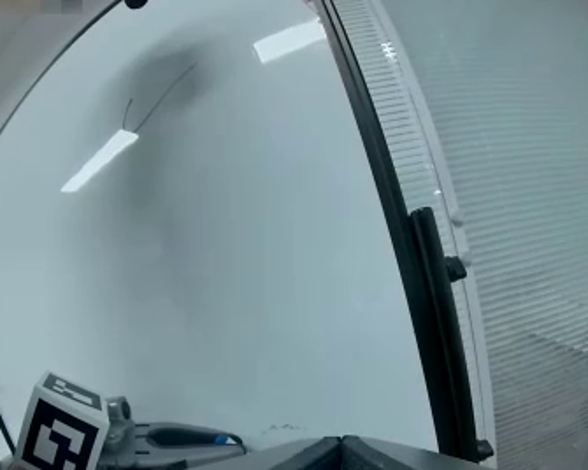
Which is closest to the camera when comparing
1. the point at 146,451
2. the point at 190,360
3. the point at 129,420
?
the point at 146,451

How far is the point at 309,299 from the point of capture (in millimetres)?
247

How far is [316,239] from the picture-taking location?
0.252m

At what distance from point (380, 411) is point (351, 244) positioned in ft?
0.555

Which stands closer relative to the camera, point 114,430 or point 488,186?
point 114,430

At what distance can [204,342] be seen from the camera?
0.276 m

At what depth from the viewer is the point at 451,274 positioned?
0.656 ft

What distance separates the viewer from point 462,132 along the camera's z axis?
25.29 inches

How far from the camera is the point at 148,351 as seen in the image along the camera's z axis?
0.298 m

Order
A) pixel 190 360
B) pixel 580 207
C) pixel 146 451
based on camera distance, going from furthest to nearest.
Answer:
pixel 580 207 > pixel 190 360 > pixel 146 451

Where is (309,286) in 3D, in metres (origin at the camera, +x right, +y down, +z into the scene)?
(0.014, 0.048, 0.248)

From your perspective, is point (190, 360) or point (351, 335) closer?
point (351, 335)

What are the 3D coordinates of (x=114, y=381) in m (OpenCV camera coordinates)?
(-0.263, 0.186, 0.314)

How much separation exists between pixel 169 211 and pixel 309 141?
0.556 ft

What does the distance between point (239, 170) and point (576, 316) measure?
93.4 cm

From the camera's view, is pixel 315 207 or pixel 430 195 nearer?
pixel 315 207

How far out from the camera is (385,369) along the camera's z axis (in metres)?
0.217

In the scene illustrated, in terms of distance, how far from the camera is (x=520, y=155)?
0.594 meters

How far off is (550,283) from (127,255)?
93.9cm

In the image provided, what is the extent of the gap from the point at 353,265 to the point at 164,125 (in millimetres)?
277

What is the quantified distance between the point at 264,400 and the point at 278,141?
0.882 ft

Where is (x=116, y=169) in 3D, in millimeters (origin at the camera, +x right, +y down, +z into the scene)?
(-229, -93, 335)

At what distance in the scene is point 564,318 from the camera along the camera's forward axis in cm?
49.5
